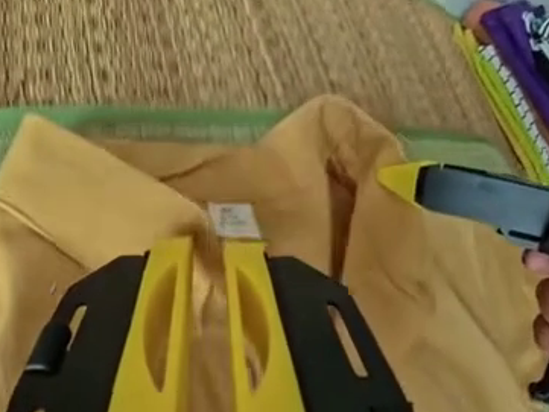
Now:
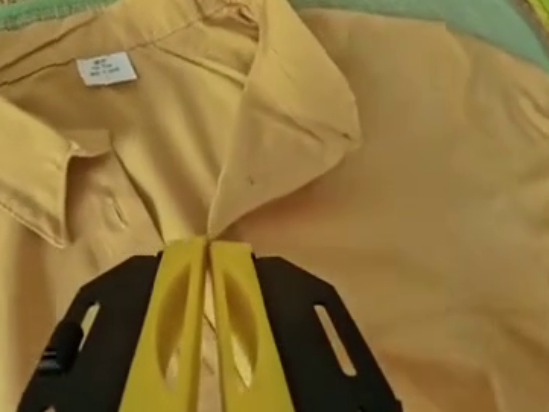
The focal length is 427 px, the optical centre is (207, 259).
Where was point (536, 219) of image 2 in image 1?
[517, 380]
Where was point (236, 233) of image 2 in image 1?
out of view
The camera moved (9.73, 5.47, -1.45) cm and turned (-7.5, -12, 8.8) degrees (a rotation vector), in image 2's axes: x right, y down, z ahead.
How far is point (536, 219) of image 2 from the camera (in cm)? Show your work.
Same point in image 1: (517, 380)
Lens distortion: too large to triangulate
Depth ≈ 28.1 cm
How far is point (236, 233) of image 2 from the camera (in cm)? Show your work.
Same point in image 1: out of view, so can't triangulate
Depth ≈ 21.5 cm
